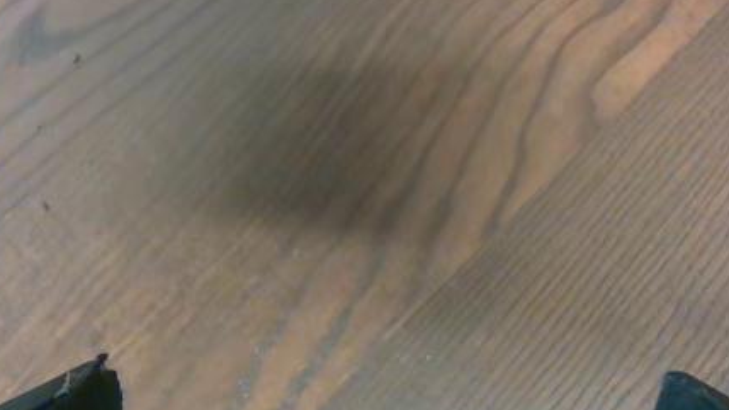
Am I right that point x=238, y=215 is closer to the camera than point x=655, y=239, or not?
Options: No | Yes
No
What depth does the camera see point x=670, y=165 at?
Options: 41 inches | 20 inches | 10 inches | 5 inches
10 inches
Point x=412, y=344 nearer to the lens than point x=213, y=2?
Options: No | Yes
Yes
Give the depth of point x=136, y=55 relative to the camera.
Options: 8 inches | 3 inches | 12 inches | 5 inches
12 inches
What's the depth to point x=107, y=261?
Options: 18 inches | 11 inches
11 inches
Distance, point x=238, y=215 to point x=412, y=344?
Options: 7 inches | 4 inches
4 inches
